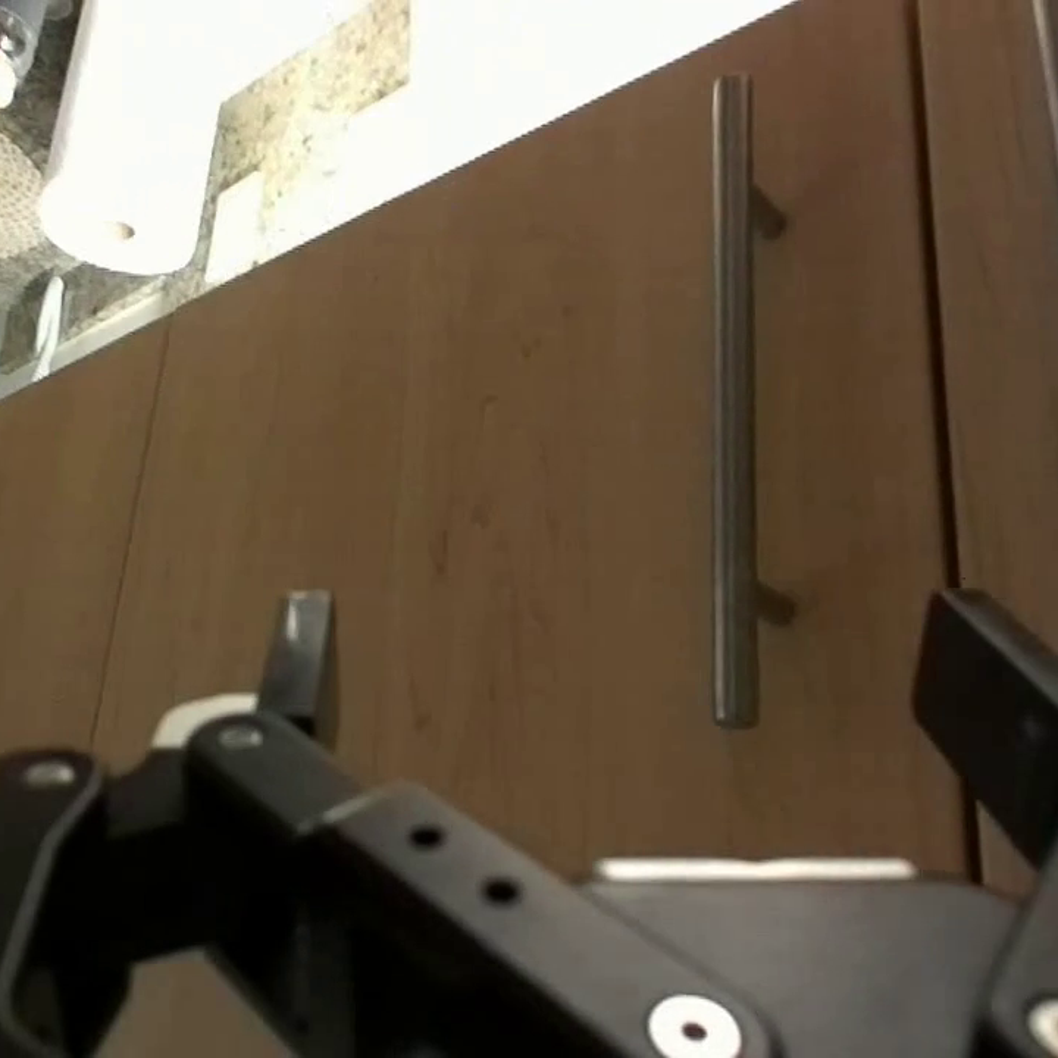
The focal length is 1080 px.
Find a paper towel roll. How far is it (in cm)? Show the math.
Pixel: (137, 119)
Opposite edges: (58, 119), (212, 150)
Size in pixels = sqrt((212 - 58)**2 + (150 - 119)**2) = 157 px
Actual size ~ 15.6 cm
Distance from the camera = focal length * actual size / size in pixels = 1080 * 15.6 / 157 = 107.3 cm
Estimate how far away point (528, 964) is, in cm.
7.6
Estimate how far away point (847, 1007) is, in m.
0.082
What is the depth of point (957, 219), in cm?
30.5
